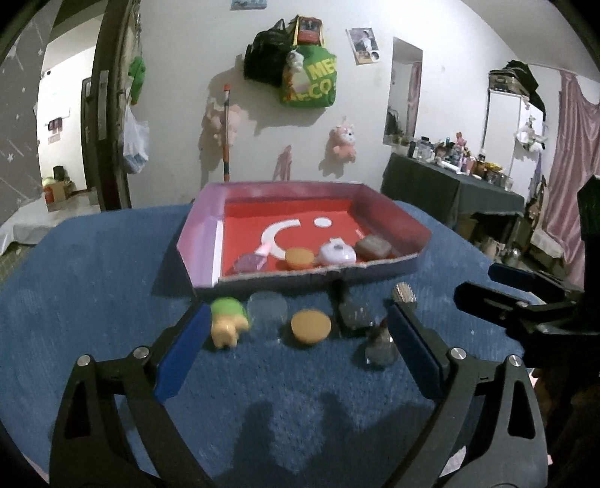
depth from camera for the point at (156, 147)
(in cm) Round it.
115 centimetres.

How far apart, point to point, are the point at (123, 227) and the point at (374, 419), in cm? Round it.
49 centimetres.

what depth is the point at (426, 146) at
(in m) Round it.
1.34 metres.

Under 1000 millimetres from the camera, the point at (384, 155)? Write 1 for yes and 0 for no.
0

